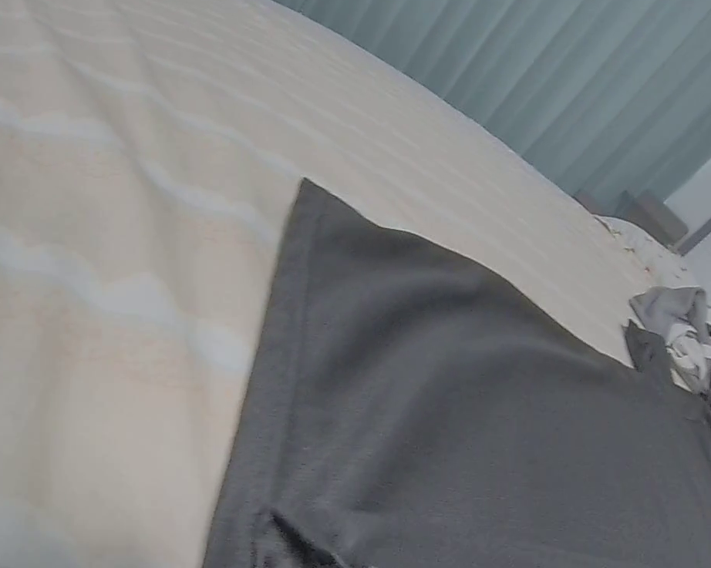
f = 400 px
The distance between the lens and the spot at pixel <151, 236> is 138 mm.
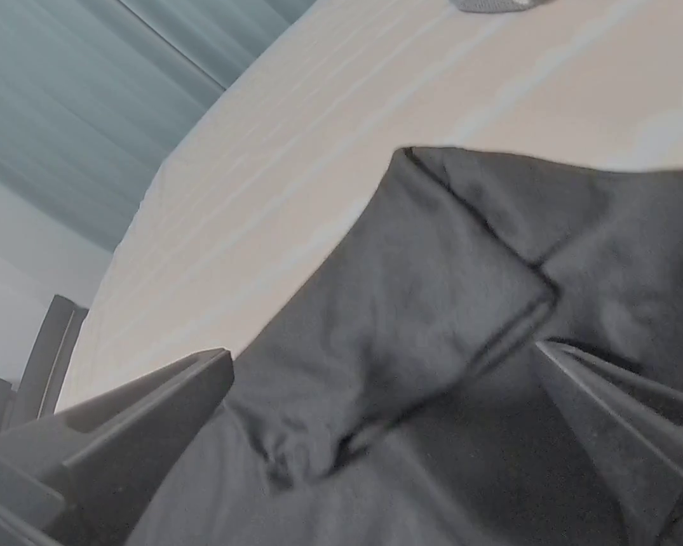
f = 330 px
The distance between the lens and the spot at pixel <173, 338> is 331 mm.
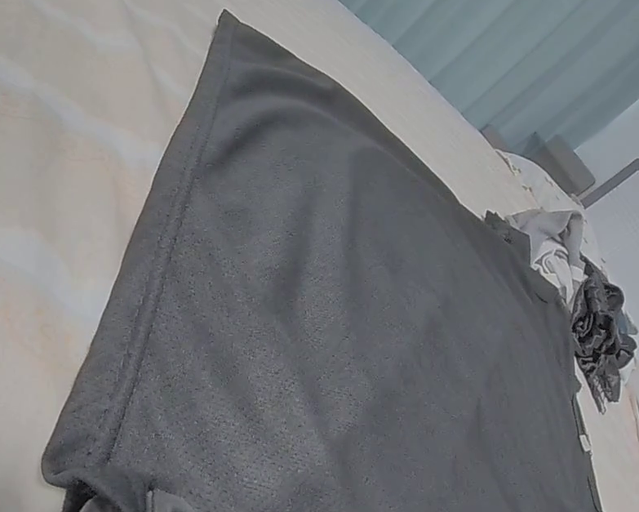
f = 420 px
The distance between the lens and the spot at pixel <339, 292> is 200 mm.
